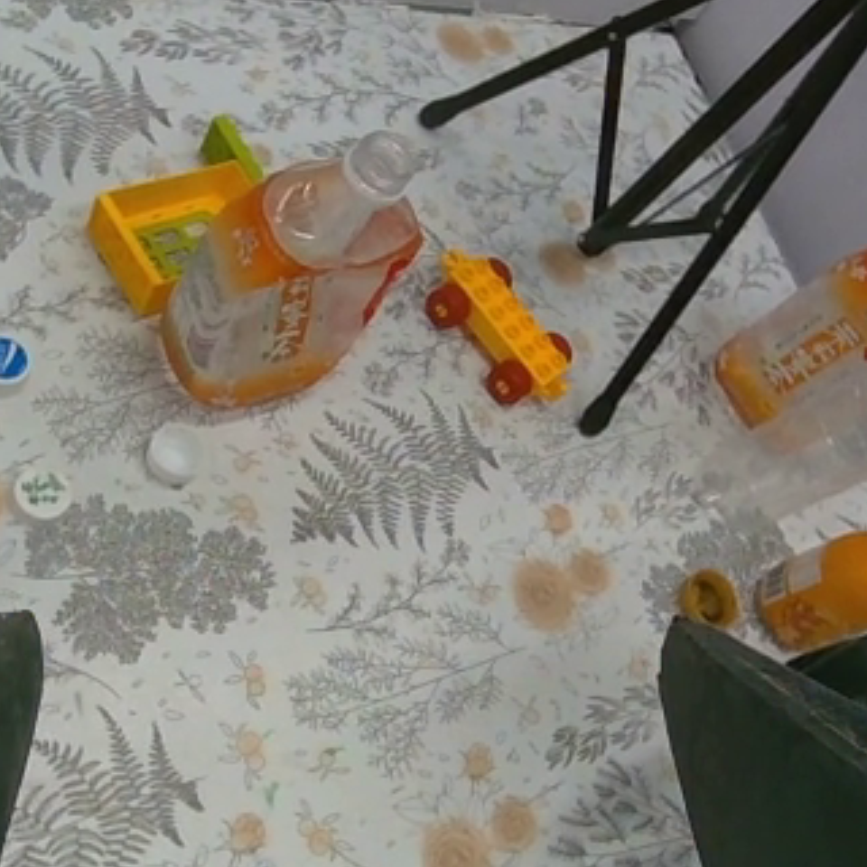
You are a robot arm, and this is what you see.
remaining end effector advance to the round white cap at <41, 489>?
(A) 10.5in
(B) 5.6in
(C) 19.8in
A
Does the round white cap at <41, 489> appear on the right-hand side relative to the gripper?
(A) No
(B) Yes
A
